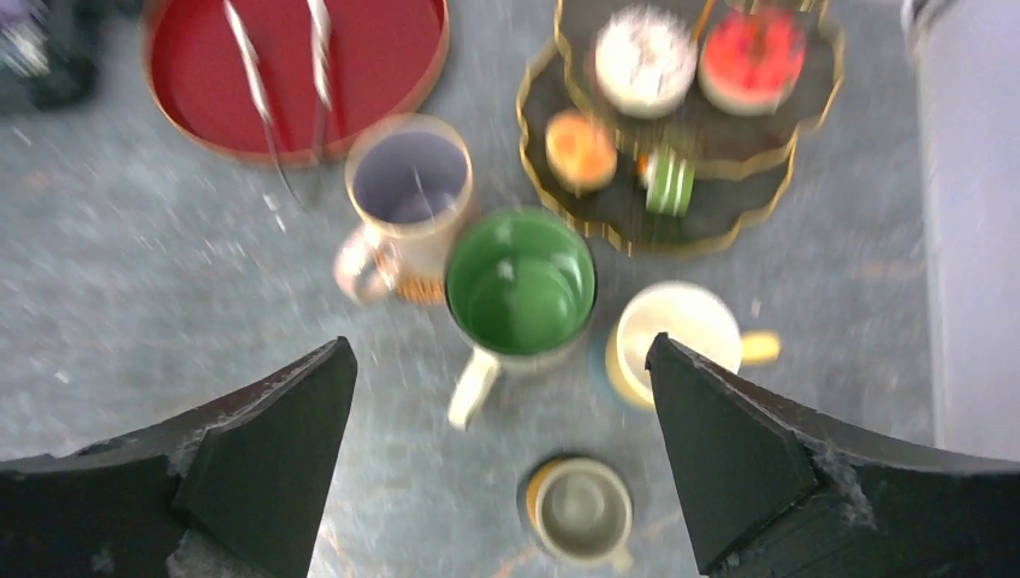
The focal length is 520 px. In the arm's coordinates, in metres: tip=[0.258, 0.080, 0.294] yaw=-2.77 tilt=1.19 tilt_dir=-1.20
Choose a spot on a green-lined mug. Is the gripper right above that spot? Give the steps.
Green-lined mug: pixel (515, 258)
Going straight down, the gripper lands at: (510, 416)
Gap right in the picture ≈ 0.004 m
Gap up in the picture ≈ 0.106 m
Picture right, in the arm's axes = (cos(yaw), sin(yaw)) = (cos(-2.77), sin(-2.77)) = (-0.932, -0.363)
Picture up, in the arm's axes = (-sin(yaw), cos(yaw)) = (0.363, -0.932)
Move = gap right × picture right + gap up × picture up = 0.004 × (-0.932, -0.363) + 0.106 × (0.363, -0.932) = (0.035, -0.100) m
New position = tip + move = (0.258, 0.080) + (0.035, -0.100) = (0.293, -0.020) m
Distance to move = √(0.035² + (-0.100)²) = 0.106 m
Lined up (within 0.02 m)? 0.106 ≥ 0.02, so no
